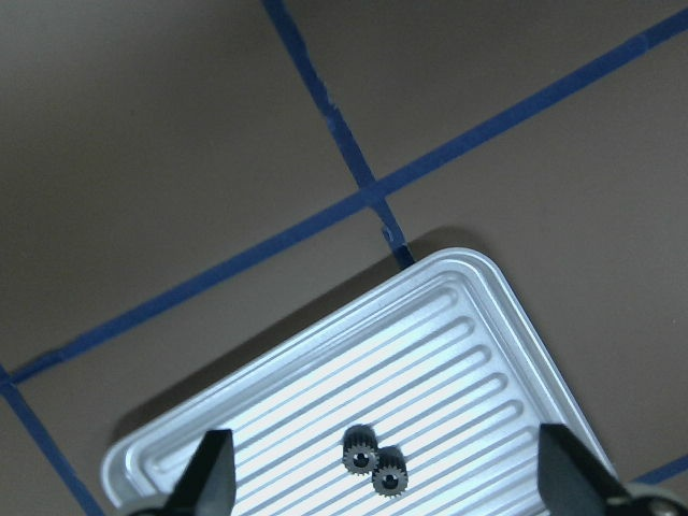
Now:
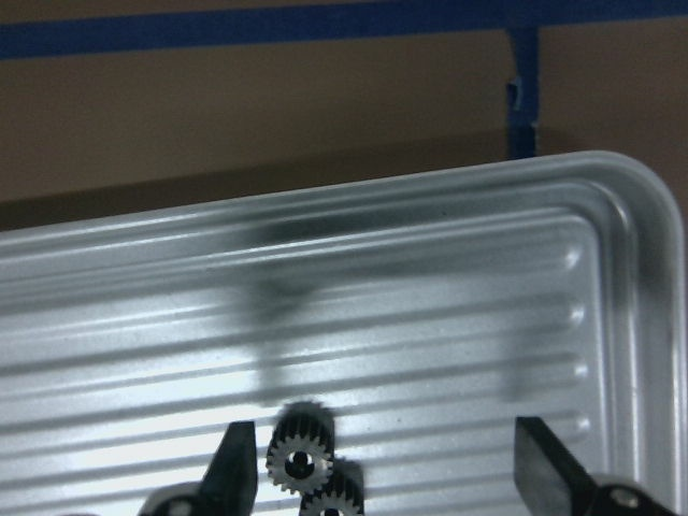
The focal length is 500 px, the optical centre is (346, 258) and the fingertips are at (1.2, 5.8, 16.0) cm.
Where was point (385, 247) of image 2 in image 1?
[357, 334]
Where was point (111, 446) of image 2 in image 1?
[264, 488]
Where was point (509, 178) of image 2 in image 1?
[404, 277]
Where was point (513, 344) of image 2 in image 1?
[446, 353]
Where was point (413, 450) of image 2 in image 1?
[419, 427]
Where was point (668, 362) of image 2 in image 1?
[526, 330]
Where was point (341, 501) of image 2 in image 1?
[390, 469]
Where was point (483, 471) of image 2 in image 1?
[462, 422]
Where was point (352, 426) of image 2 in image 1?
[382, 428]
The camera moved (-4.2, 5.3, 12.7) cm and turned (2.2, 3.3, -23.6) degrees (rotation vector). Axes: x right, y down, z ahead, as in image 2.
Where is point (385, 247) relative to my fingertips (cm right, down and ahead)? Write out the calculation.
Match in image 1: (357, 334)
Lens distortion: small
Corrected for the turn = (357, 334) rotated by (-2.2, -3.3, 23.6) degrees = (293, 346)
Disparity in y = 346 - 247 = 99 px
Pixels from centre = 346 - 258 = 88 px
Depth = (focal length × move down - pixels from centre × move ahead) / disparity = (500 × 5.3 - 88 × 12.7) / 99 = (2650 - 1117.6) / 99 = 1532.4 / 99 = 15.5 cm
Right of the camera = (x - centre x) × depth / focal length = (385 - 346) × 15.5 / 500 = 1.2 cm
Down from the camera = (y - centre y) × depth / focal length = (247 - 258) × 15.5 / 500 = -0.3 cm
From the fingertips = (right, down, depth) - fingertips = (1.2, -0.3, 15.5) - (1.2, 5.8, 16.0) = (0.0, -6.1, -0.5) cm
Between the fingers? no
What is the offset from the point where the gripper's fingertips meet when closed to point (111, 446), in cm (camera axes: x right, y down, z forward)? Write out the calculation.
Match in image 1: (264, 488)
Lens distortion: small
Corrected for the turn = (264, 488) rotated by (-2.2, -3.3, 23.6) degrees = (141, 455)
Disparity in x = 141 - 111 = 30 px
Pixels from centre = 141 - 346 = -205 px
Depth = (focal length × move right - pixels from centre × move ahead) / disparity = (500 × (-4.2) - (-205) × 12.7) / 30 = (-2100 - (-2603.5)) / 30 = 503.5 / 30 = 16.8 cm
Right of the camera = (x - centre x) × depth / focal length = (111 - 346) × 16.8 / 500 = -7.9 cm
Down from the camera = (y - centre y) × depth / focal length = (446 - 258) × 16.8 / 500 = 6.3 cm
From the fingertips = (right, down, depth) - fingertips = (-7.9, 6.3, 16.8) - (1.2, 5.8, 16.0) = (-9.1, 0.5, 0.8) cm
Between the fingers? no
